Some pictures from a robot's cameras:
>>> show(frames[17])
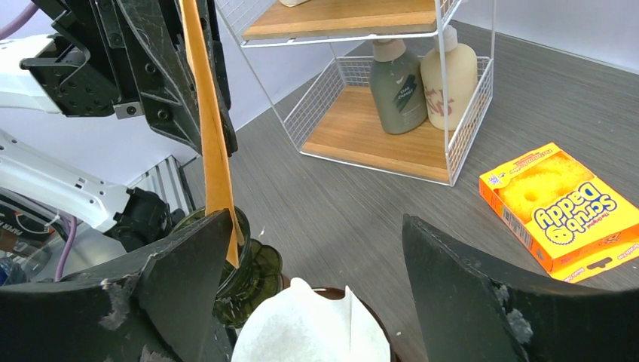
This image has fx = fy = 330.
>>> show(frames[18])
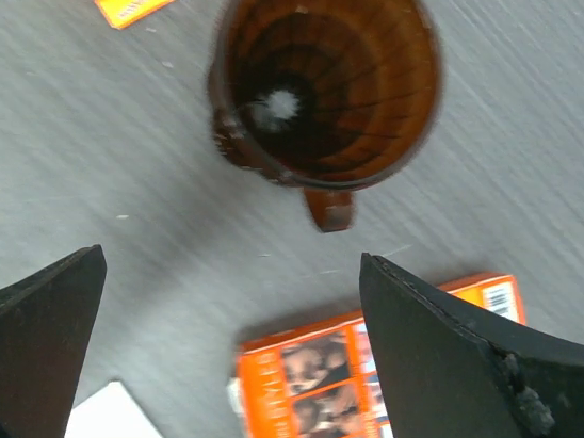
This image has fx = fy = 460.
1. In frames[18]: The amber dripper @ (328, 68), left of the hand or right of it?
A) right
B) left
A
